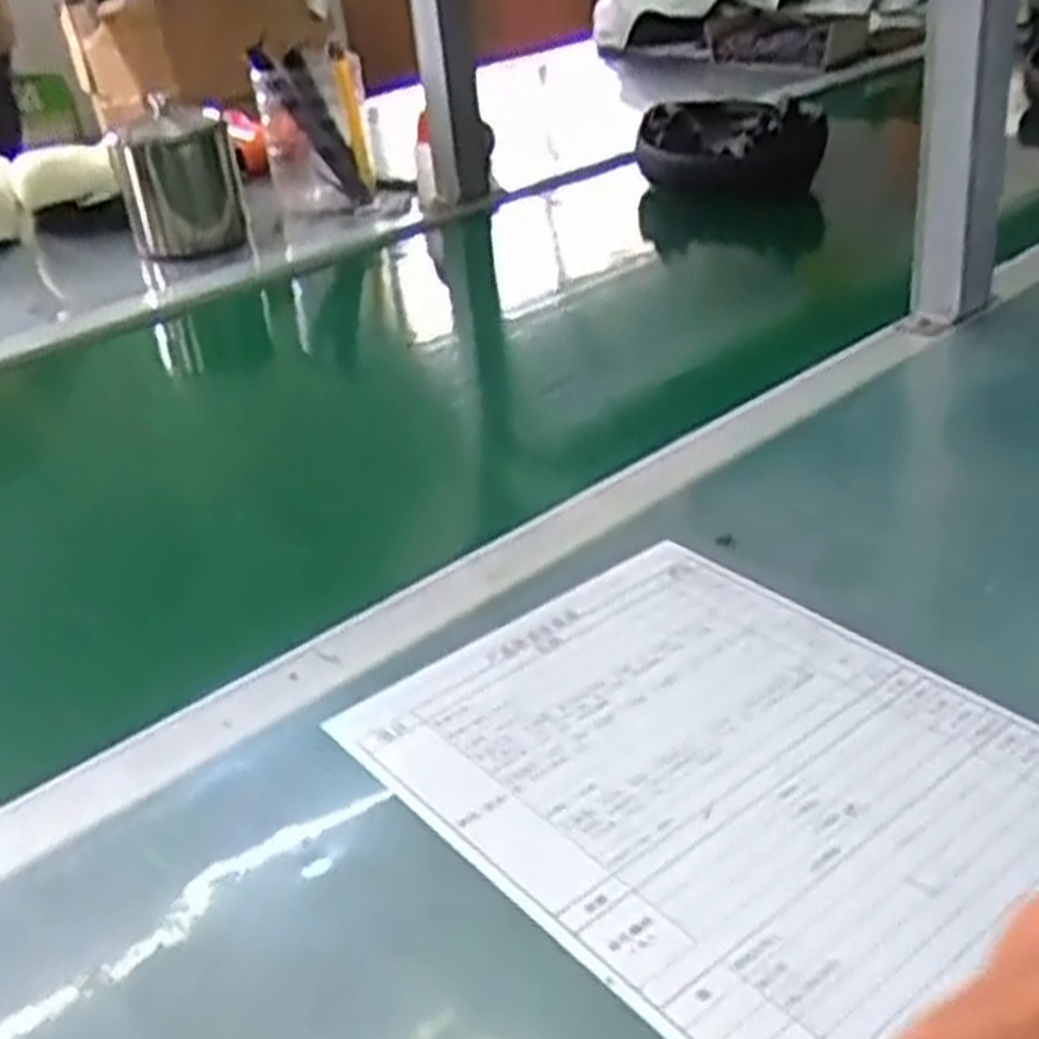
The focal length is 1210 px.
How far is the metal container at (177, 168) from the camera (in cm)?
113.4
